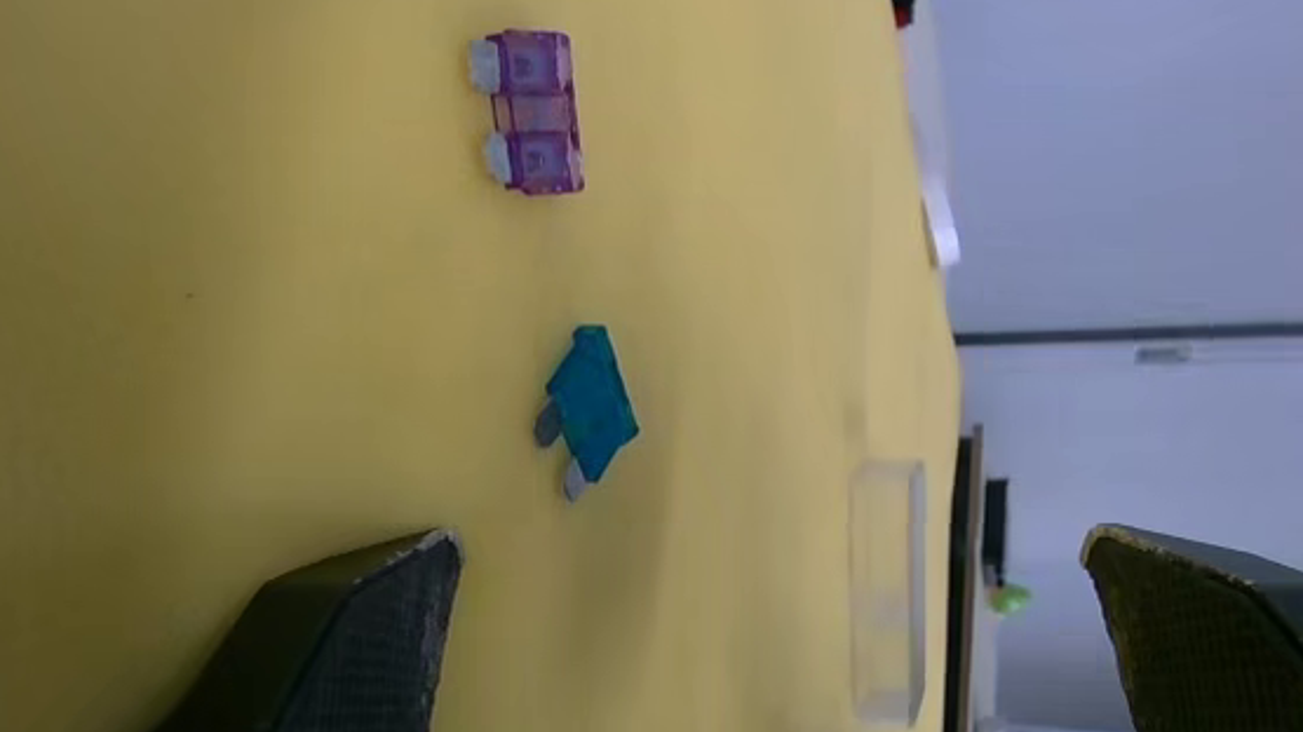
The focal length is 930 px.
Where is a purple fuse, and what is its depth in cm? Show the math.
Position in the image: (524, 69)
Opposite edges: (517, 32), (534, 193)
Size in the image = sqrt((534 - 517)^2 + (193 - 32)^2) = 162 px
True size ≈ 1.9 cm
Depth = focal length * true size / size in the image = 930 * 1.9 / 162 = 10.9 cm
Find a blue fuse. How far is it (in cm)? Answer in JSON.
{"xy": [585, 409], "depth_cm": 13.0}
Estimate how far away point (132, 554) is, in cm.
6.6
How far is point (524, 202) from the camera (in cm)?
11.9
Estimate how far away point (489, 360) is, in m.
0.111
